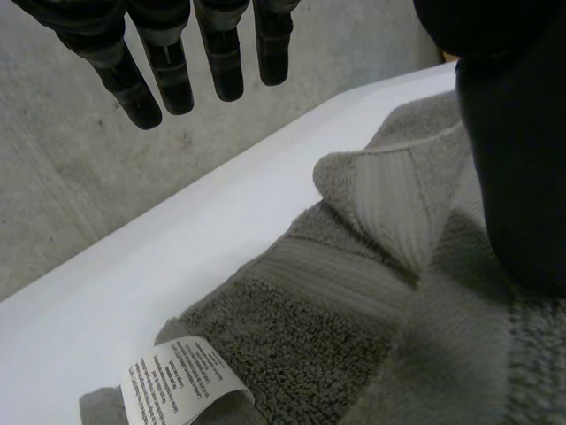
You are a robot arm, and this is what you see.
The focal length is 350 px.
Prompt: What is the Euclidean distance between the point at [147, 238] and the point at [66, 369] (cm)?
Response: roughly 21.3 cm

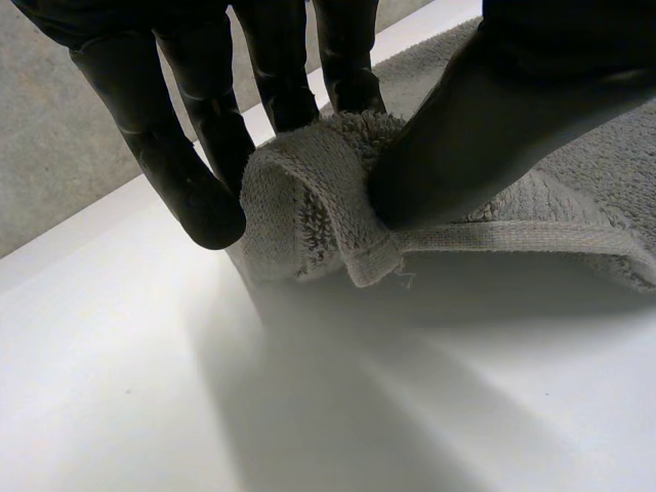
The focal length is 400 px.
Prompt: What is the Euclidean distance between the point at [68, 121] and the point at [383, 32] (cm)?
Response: roughly 51.3 cm

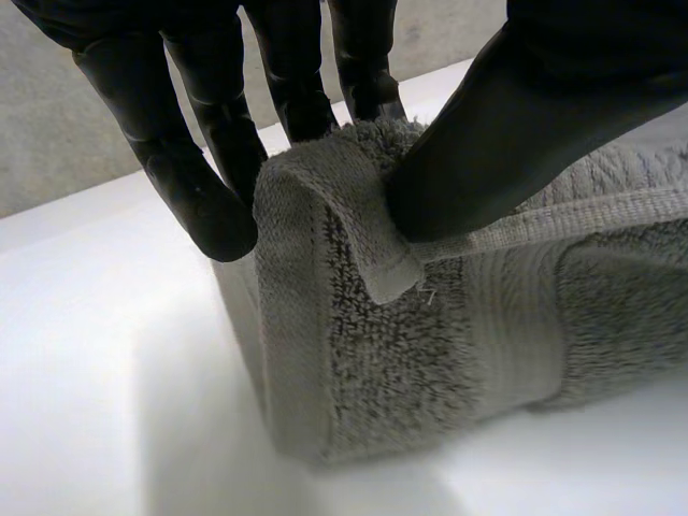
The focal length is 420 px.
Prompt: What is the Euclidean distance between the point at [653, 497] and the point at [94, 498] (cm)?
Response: roughly 23.7 cm

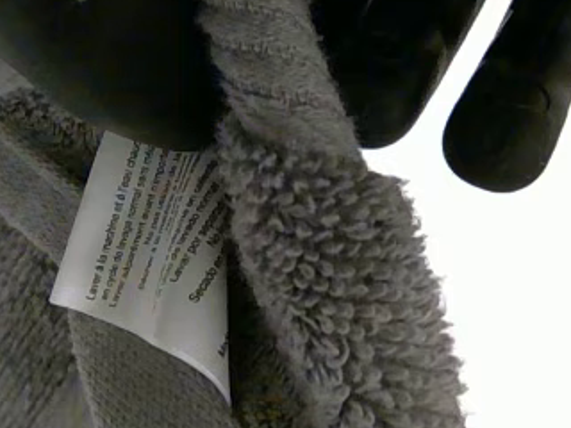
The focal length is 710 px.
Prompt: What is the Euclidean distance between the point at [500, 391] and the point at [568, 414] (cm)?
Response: roughly 5.4 cm

